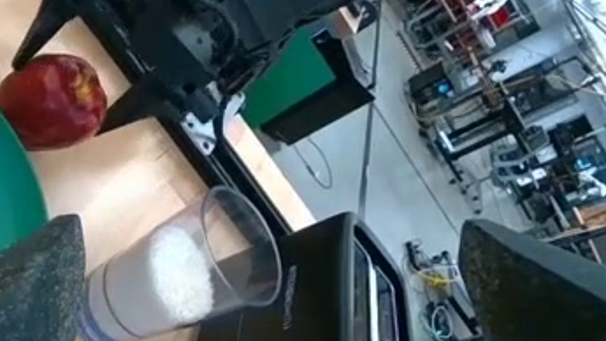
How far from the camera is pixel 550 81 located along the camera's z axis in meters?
4.88

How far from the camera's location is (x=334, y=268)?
495 millimetres

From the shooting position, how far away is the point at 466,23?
5.02 metres

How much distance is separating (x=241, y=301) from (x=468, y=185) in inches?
190.33

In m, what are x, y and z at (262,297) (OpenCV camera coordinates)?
(-0.028, 0.084, 0.379)

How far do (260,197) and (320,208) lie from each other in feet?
7.35

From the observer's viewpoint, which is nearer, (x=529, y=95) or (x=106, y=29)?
(x=106, y=29)

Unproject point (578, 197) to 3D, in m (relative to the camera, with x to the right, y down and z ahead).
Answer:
(2.069, 0.203, 4.700)

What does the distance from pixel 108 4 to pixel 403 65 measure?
194.21 inches

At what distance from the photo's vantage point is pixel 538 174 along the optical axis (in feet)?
15.69

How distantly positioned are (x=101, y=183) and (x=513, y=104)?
15.632ft

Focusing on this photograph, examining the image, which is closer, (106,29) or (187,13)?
(187,13)

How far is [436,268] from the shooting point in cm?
386.9

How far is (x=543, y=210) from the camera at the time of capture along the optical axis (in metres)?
4.75

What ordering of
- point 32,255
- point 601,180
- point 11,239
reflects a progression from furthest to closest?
point 601,180, point 11,239, point 32,255

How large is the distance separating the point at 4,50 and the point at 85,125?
132 mm

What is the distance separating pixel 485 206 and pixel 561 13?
1.66m

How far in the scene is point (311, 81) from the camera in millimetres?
1853

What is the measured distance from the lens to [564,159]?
4.75 m

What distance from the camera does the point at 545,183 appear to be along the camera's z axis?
4.76m

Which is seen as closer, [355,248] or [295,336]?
[295,336]

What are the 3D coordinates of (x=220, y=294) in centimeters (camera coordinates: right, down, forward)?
(-5.3, 7.8, 36.0)

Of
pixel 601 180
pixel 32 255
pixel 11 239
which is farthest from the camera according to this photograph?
pixel 601 180
